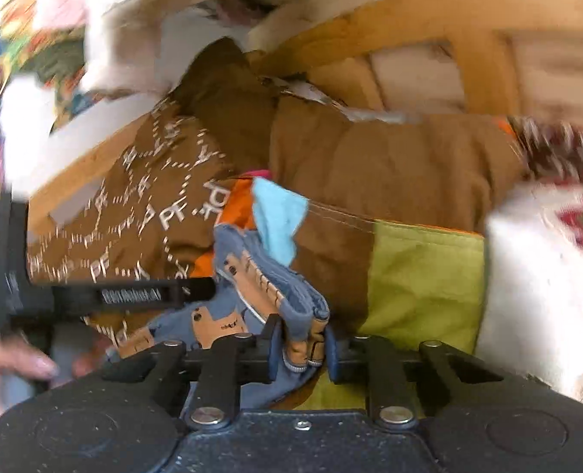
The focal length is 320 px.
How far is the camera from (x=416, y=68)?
297 millimetres

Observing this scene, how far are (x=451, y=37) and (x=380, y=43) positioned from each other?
9.2 cm

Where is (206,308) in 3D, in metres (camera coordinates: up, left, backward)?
(-0.051, 0.061, -0.220)

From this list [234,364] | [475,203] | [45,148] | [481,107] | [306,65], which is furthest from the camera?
[45,148]

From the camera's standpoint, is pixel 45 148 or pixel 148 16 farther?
pixel 45 148

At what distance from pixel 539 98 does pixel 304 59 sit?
330 mm

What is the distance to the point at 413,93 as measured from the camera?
1.056 ft

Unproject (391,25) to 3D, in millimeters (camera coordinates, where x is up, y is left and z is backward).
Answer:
(218, -99, -268)

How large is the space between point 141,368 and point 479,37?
30.7 cm

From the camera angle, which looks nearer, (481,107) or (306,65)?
(481,107)

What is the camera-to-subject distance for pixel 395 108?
361 millimetres

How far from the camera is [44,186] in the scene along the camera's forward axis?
501 millimetres

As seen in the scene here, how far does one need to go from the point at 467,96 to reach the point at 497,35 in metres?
0.070

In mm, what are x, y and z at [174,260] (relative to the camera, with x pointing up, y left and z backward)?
(-22, 110, -290)

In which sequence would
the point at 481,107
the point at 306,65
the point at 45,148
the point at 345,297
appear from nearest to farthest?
the point at 345,297
the point at 481,107
the point at 306,65
the point at 45,148

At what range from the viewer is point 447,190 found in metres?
0.112

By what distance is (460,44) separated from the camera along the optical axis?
0.217 meters

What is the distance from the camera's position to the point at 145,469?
0.124 ft

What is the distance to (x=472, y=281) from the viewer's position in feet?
0.324

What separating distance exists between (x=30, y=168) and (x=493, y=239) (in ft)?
2.561

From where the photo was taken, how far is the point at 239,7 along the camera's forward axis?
455mm

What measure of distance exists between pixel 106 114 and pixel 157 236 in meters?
0.437

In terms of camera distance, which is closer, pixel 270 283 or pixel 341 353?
pixel 341 353
